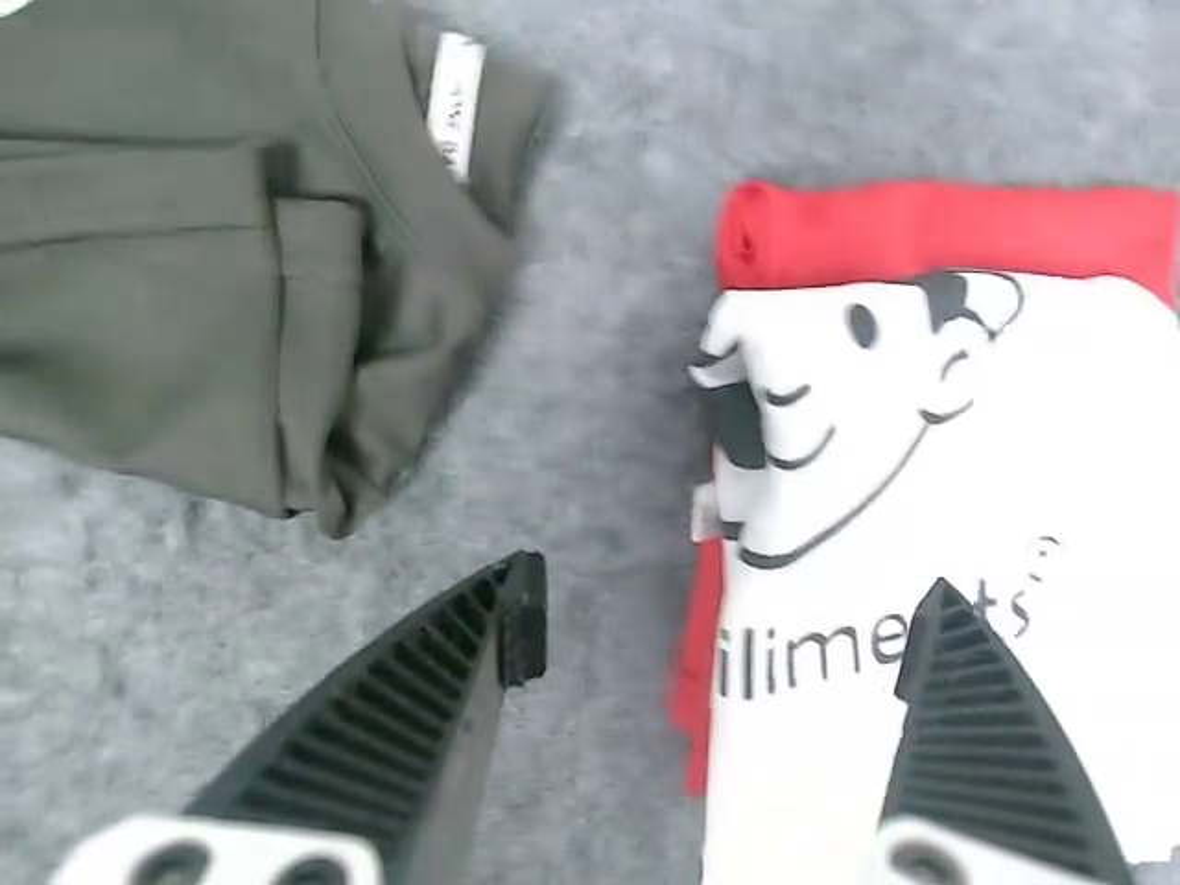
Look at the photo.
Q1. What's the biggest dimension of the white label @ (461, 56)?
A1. 3 centimetres

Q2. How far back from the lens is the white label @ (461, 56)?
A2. 20 centimetres

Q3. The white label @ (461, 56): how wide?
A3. 1 centimetre

